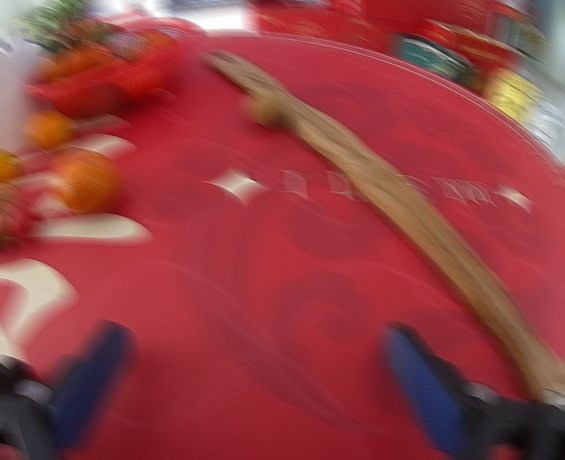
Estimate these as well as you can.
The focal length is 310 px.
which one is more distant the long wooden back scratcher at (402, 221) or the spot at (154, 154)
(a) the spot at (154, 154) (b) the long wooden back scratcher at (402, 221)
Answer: (a)
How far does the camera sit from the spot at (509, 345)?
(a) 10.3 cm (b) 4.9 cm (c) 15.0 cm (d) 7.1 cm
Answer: (a)
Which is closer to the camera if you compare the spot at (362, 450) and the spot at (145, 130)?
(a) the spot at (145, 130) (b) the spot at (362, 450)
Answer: (b)
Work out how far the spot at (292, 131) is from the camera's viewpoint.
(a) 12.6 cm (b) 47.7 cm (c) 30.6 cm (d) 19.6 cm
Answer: (d)
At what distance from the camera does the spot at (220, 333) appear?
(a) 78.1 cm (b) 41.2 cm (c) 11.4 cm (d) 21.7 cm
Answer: (c)
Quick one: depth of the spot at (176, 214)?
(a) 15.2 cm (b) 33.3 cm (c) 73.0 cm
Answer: (a)
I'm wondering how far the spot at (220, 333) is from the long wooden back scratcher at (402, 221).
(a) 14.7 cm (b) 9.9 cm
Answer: (b)
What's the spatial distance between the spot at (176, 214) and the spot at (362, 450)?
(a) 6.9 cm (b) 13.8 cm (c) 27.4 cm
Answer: (b)
